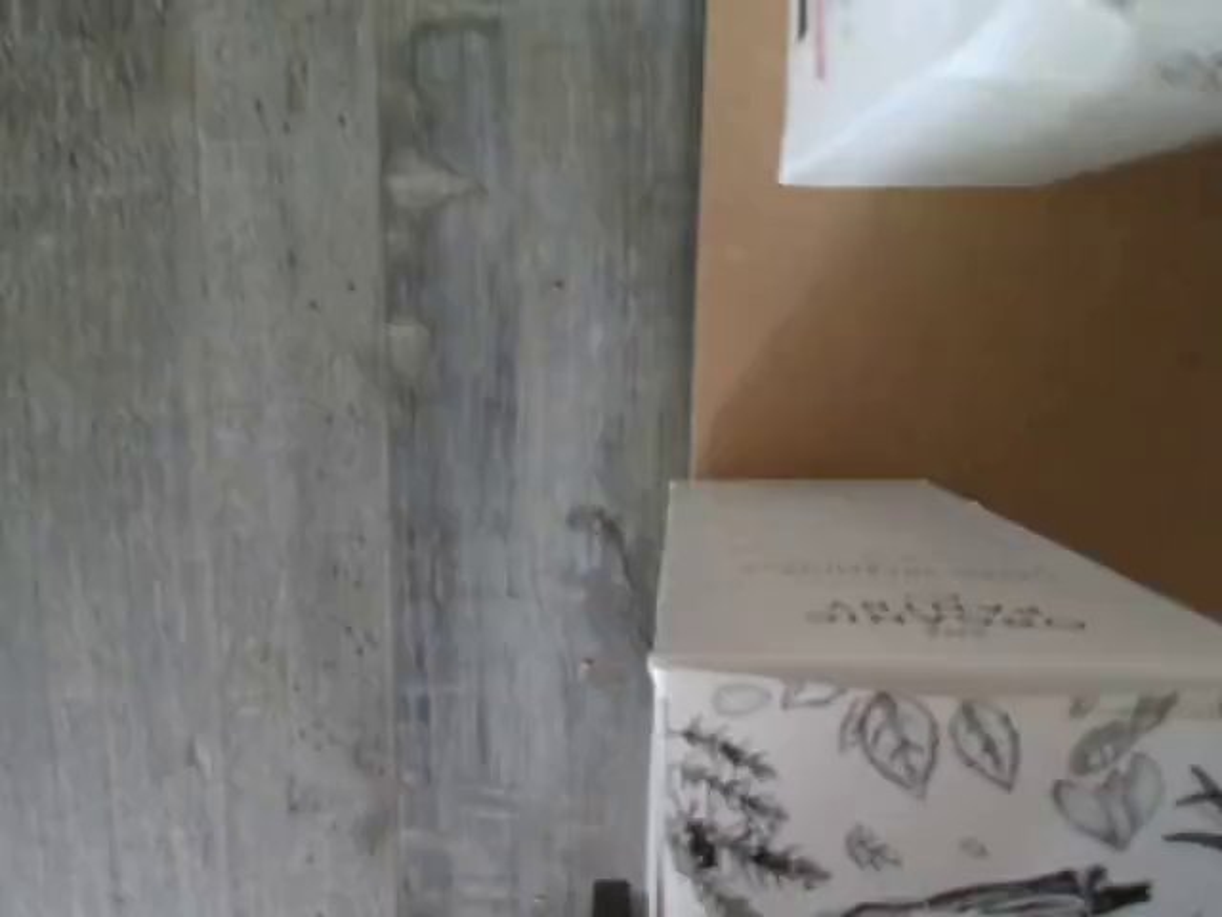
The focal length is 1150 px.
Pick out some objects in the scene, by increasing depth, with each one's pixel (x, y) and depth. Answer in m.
white paper packet: [883, 92]; 0.179 m
brown cardboard box: [1051, 360]; 0.293 m

